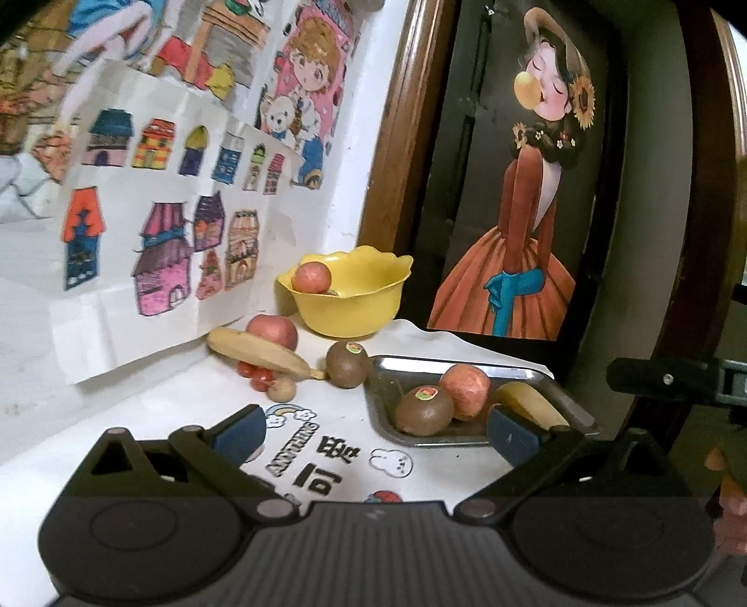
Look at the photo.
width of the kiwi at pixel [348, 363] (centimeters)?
5.5
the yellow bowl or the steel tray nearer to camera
steel tray
